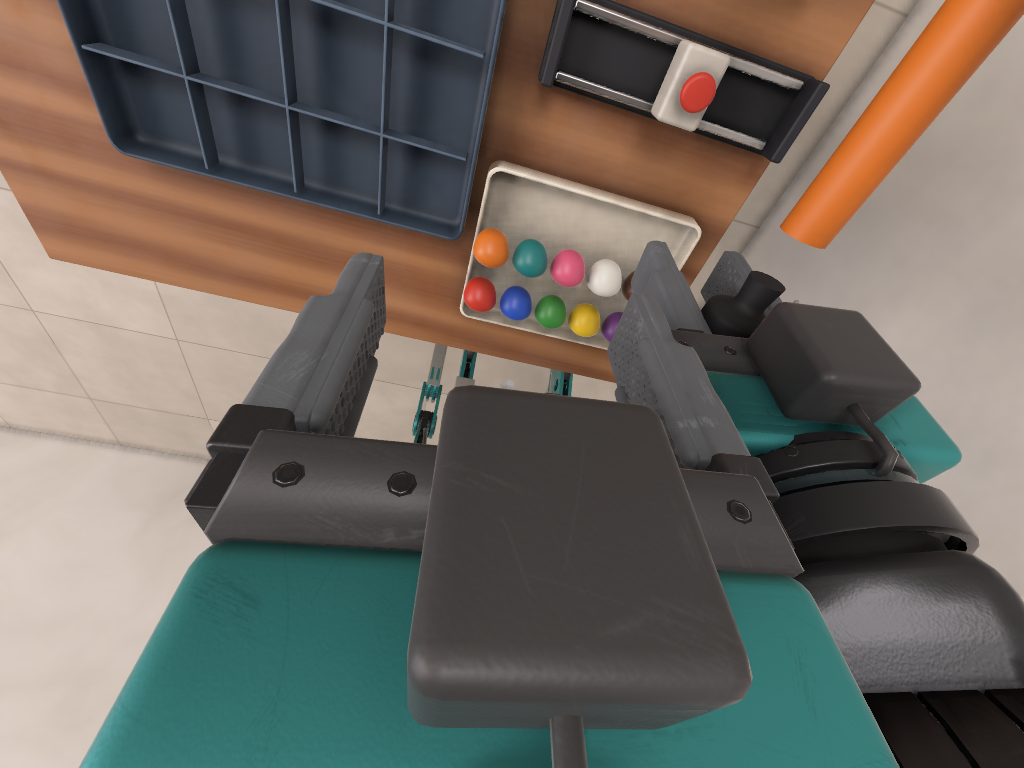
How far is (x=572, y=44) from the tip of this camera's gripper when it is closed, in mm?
224

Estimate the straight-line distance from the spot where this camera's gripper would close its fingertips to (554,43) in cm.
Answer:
20.2

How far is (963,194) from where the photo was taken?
26.23 inches

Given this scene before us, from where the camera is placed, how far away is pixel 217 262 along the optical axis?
0.391 m

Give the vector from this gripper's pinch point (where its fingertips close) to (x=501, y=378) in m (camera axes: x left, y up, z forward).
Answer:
(0.038, -0.008, 1.403)

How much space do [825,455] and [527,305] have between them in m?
0.272

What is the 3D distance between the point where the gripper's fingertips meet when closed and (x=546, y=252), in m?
0.200

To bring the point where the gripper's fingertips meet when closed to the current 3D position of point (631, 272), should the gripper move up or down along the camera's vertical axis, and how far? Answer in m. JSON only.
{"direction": "up", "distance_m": 0.067}

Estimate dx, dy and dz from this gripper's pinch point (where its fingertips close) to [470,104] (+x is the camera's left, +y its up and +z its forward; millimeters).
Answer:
(27, 171, 139)

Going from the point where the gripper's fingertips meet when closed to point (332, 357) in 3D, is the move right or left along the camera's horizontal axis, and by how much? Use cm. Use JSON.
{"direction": "left", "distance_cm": 4.2}

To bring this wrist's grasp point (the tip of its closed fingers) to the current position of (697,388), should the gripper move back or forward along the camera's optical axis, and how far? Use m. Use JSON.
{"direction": "back", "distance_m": 0.040}

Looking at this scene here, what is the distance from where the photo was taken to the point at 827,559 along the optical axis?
10.6 centimetres

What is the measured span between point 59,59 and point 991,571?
1.768ft

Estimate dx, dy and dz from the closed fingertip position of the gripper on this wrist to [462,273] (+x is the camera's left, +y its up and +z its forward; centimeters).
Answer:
(4.5, 7.6, 23.6)

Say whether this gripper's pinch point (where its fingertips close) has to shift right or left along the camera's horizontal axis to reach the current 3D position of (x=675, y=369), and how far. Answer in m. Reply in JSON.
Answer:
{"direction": "right", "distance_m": 0.050}

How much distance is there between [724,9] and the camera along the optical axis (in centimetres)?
25.8

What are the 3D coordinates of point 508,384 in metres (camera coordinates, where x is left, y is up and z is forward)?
(0.001, 0.000, 0.060)

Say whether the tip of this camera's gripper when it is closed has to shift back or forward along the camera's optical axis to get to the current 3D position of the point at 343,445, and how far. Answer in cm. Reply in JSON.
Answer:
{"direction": "back", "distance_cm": 8.4}

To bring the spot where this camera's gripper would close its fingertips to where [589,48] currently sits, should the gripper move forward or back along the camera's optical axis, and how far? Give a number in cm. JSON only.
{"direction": "forward", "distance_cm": 11.2}

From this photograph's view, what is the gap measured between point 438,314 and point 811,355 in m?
0.351
